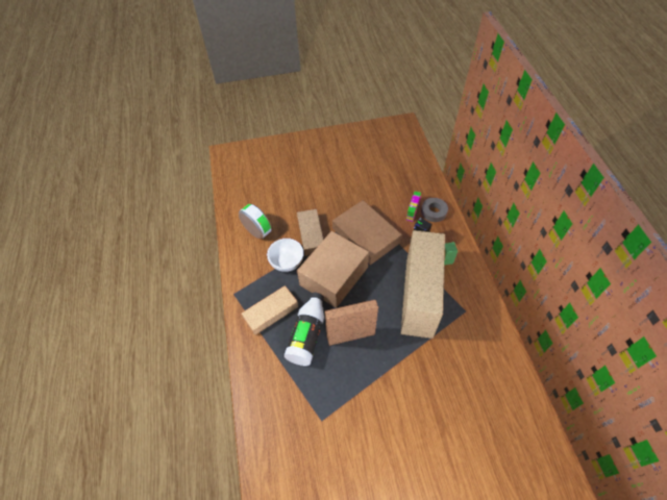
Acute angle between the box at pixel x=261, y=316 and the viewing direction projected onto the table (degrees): 56 degrees
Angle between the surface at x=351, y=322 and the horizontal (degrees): 90 degrees
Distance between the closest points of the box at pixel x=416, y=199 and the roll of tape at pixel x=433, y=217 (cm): 1 centimetre
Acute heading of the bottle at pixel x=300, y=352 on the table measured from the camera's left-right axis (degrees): 75 degrees
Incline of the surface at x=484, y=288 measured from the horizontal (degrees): 0 degrees
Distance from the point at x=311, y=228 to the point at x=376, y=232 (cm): 16 centimetres
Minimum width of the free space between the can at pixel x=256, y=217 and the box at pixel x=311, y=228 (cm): 7 centimetres
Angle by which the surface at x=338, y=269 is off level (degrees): 0 degrees
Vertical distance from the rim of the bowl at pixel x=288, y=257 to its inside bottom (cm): 3 centimetres
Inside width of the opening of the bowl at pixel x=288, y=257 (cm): 8 centimetres
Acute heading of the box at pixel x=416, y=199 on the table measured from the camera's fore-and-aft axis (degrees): 22 degrees
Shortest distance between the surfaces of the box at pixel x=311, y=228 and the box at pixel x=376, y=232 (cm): 3 centimetres
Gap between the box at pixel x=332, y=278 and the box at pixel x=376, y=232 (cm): 1 centimetre
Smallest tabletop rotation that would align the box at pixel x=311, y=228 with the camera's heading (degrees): 9 degrees
